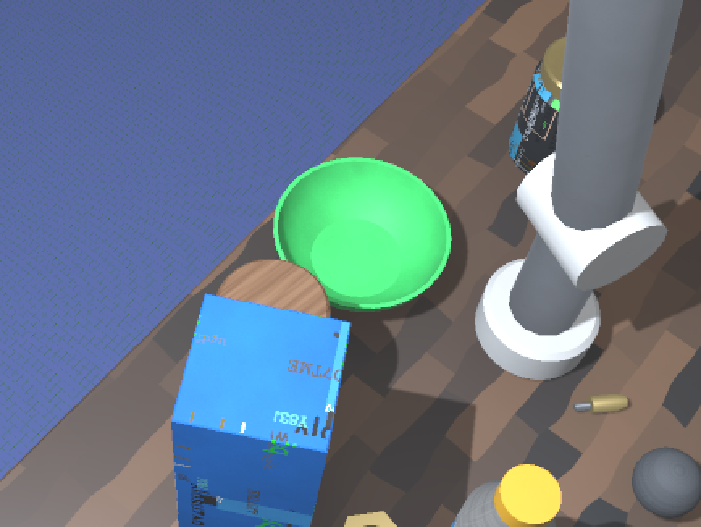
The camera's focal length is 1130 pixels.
Query: The ball located at (667, 482) is how far from the camera? Tell me briefly.
Result: Somewhere near 69 cm.
Query: Estimate the camera's range to the spot at (259, 464). Tell me briefly.
Result: The camera is 52 cm from the spot at (259, 464).
Query: Which of the spot at (537, 214) or the spot at (323, 219) is the shorter distance from the camera? Tell me briefly.
Result: The nearer one is the spot at (537, 214).
Query: How far is the plug located at (603, 403) from where the picture was taken? Tell me briefly.
Result: Somewhere near 75 cm.
